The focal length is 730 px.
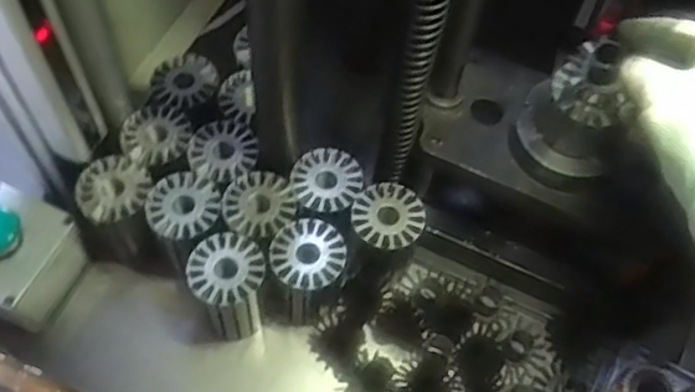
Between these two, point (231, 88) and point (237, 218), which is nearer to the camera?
point (237, 218)

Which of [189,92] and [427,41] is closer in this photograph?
[427,41]

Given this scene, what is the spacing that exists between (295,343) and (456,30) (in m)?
0.27

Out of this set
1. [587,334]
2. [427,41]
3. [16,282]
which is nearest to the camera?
[427,41]

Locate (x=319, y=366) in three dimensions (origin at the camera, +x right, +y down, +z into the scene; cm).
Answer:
(-2.1, 13.1, 56.0)

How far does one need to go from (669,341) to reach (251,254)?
32.5 cm

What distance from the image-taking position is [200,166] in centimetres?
54.8

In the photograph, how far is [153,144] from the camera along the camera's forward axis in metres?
0.56

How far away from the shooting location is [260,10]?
41.6 cm

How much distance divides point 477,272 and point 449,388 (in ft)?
0.34

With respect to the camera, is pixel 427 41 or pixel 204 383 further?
pixel 204 383

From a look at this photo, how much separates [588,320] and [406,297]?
14.4 cm

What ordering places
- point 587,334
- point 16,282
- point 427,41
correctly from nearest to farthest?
point 427,41 → point 16,282 → point 587,334

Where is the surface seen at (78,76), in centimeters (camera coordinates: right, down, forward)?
(-18.0, -8.0, 49.2)

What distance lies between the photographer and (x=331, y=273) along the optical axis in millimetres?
512

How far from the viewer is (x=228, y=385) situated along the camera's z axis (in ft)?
1.81

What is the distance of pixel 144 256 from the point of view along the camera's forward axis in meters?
0.60

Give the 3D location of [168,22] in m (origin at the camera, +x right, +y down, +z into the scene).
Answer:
(-0.174, -0.168, 0.710)

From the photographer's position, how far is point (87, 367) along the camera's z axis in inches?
21.79

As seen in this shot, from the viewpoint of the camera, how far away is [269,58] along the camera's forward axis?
0.45 metres

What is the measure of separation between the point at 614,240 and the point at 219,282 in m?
0.30

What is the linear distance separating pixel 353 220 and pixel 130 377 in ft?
0.68

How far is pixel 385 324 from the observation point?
579 mm
